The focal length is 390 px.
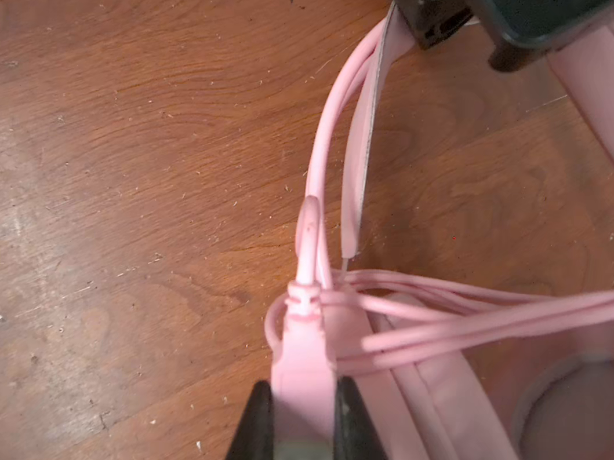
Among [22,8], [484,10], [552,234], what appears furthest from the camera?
[552,234]

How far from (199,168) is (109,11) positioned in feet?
0.34

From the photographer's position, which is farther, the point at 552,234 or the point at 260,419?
the point at 552,234

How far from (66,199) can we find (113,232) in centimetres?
3.0

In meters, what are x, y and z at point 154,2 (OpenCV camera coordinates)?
(-0.093, -0.130, 0.222)

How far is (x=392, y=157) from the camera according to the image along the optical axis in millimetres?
257

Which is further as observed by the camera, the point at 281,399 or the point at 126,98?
the point at 126,98

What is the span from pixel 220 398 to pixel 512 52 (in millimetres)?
221

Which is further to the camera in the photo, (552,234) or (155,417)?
(552,234)

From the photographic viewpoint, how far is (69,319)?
0.22 metres

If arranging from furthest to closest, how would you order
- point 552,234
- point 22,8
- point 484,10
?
1. point 552,234
2. point 22,8
3. point 484,10

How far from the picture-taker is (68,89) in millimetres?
214

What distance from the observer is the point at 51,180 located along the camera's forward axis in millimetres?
214

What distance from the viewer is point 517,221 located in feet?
0.91

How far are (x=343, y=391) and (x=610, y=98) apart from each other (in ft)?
0.46

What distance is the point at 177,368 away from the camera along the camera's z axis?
0.757 ft

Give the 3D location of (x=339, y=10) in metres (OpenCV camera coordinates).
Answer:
(0.021, -0.139, 0.247)

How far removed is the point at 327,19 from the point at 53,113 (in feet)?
0.57

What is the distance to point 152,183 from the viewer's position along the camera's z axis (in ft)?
0.74

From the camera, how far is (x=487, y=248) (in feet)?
0.90

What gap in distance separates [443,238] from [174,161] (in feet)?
0.59

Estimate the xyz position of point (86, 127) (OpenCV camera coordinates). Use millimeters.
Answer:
(-126, -56, 217)

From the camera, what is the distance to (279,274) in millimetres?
242
